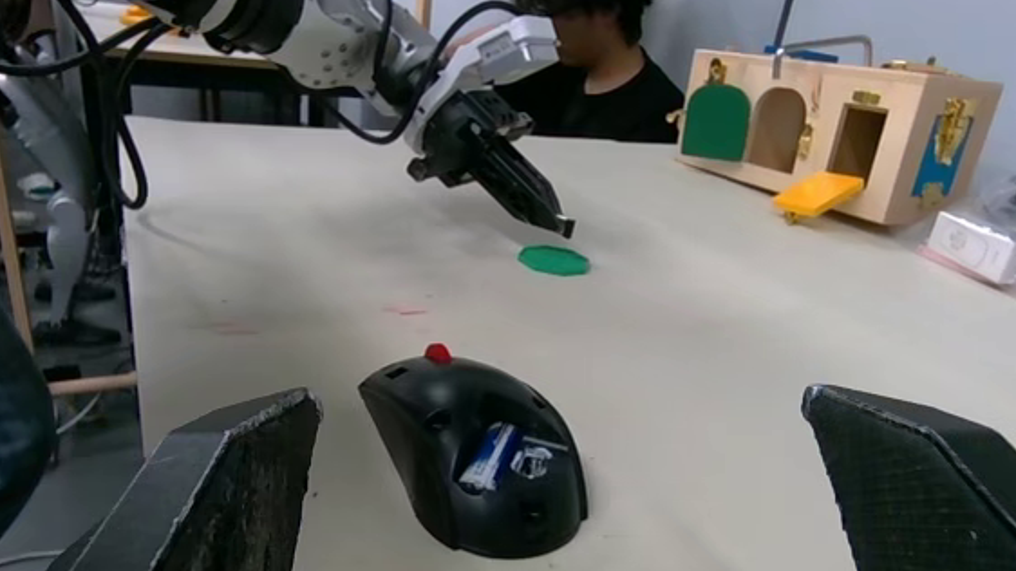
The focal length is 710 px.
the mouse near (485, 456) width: 0.06 m
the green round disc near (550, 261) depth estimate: 0.47 m
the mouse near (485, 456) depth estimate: 0.24 m
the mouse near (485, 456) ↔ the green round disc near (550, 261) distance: 0.26 m
